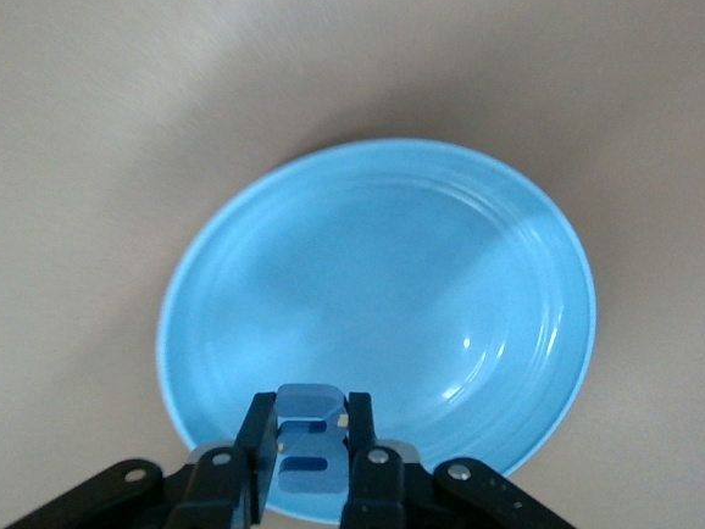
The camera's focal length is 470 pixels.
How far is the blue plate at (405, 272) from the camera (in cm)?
20.6
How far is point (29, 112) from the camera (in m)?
0.188
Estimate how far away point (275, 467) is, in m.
0.160
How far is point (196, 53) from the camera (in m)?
0.187
